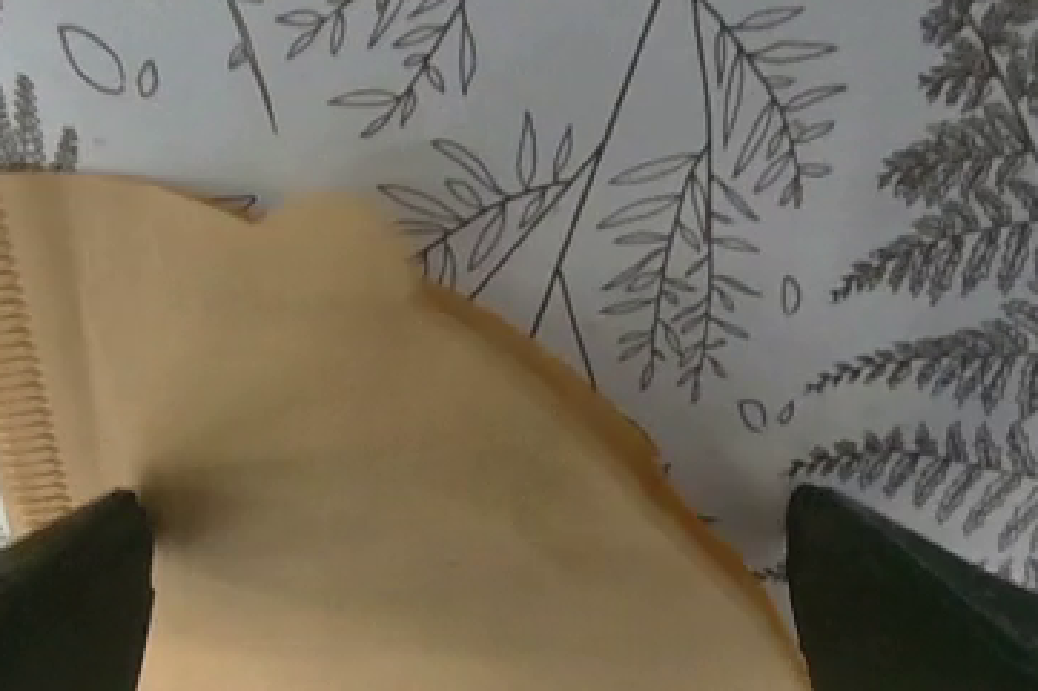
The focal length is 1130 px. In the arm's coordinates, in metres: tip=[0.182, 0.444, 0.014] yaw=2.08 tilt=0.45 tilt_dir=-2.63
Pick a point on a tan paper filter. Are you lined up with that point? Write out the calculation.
Tan paper filter: at (451, 643)
Spot straight below the gripper: (465, 516)
Error right in the image: about -0.003 m
Error up in the image: about -0.021 m
Image right, in the arm's axes = (cos(yaw), sin(yaw)) = (cos(2.08), sin(2.08)) = (-0.487, 0.873)
Image up, in the arm's axes = (-sin(yaw), cos(yaw)) = (-0.873, -0.487)
Move = error right * image right + error up * image up = -0.003 * (-0.487, 0.873) + (-0.021) * (-0.873, -0.487) = (0.020, 0.008) m
New position = tip + move = (0.182, 0.444) + (0.020, 0.008) = (0.202, 0.452) m
Length of the move = sqrt(0.020^2 + 0.008^2) = 0.022 m
Lined up (within 0.02 m)? 0.022 >= 0.02, so no
